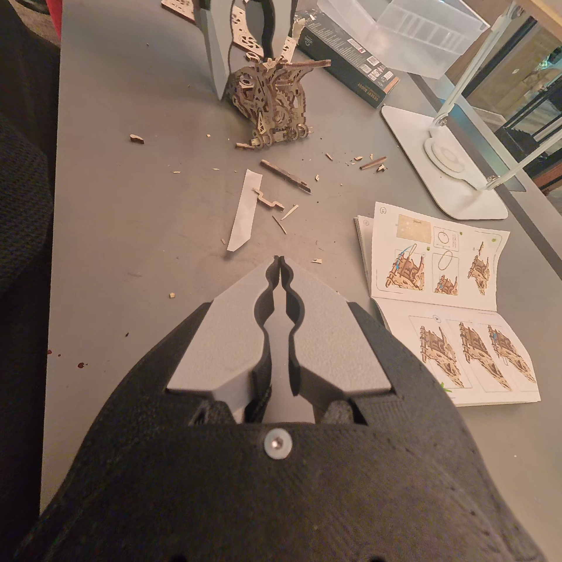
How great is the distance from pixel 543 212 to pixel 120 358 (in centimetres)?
66.5

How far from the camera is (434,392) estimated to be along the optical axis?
6.4 centimetres

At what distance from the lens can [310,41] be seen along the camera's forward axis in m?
0.353

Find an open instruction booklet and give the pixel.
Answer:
(441, 304)

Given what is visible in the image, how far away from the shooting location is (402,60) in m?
0.472

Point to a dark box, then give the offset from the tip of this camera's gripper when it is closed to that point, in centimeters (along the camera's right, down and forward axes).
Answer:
(343,57), offset (9.2, -31.6, 19.7)

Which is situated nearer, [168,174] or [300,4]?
[168,174]

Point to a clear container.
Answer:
(426,33)

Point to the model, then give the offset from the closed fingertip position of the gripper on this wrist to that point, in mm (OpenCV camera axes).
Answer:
(267,100), offset (-13, -153, 67)

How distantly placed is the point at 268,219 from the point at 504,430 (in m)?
0.264

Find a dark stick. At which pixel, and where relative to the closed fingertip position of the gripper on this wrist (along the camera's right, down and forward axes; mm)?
[286,175], offset (4, -88, 77)

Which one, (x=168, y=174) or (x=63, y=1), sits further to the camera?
(x=63, y=1)

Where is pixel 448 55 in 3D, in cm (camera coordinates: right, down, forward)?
(35.5, -47.9, 50.0)

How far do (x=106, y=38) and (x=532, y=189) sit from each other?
708 mm

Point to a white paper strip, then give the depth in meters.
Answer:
(244, 210), 0.199 meters

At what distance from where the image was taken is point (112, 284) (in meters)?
0.142

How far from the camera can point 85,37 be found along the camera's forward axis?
0.221 meters

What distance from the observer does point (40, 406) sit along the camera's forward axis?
0.364 feet

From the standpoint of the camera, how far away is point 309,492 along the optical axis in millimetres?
43

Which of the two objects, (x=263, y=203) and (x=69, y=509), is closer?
(x=69, y=509)

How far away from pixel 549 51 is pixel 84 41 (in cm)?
442.2

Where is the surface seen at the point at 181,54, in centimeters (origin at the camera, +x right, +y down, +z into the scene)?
(-11.0, -25.1, 26.1)

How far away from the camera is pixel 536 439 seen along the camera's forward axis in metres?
0.202
